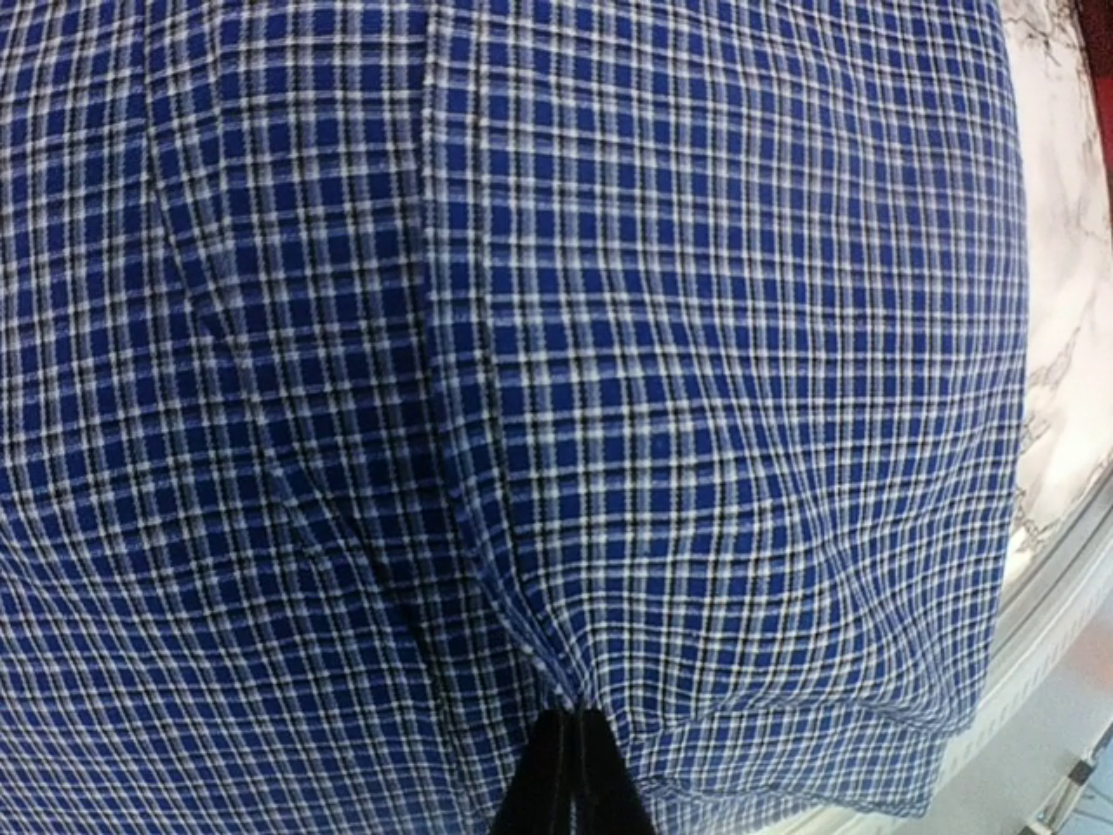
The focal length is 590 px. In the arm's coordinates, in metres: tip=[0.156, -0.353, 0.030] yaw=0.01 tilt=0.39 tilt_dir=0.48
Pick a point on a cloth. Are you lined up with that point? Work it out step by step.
Cloth: pixel (489, 364)
Spot straight below the gripper: (550, 693)
Offset right in the picture: about -0.007 m
Offset up in the picture: about 0.062 m
Picture right, in the arm's axes = (cos(yaw), sin(yaw)) = (cos(0.01), sin(0.01)) = (1.000, 0.010)
Picture up, in the arm's axes = (-sin(yaw), cos(yaw)) = (-0.010, 1.000)
Move = offset right * picture right + offset up * picture up = -0.007 * (1.000, 0.010) + 0.062 * (-0.010, 1.000) = (-0.008, 0.062) m
Target = tip + move = (0.156, -0.353) + (-0.008, 0.062) = (0.148, -0.291) m
Length of the move = sqrt((-0.008)^2 + 0.062^2) = 0.063 m
Lined up (within 0.02 m)? 0.063 >= 0.02, so no
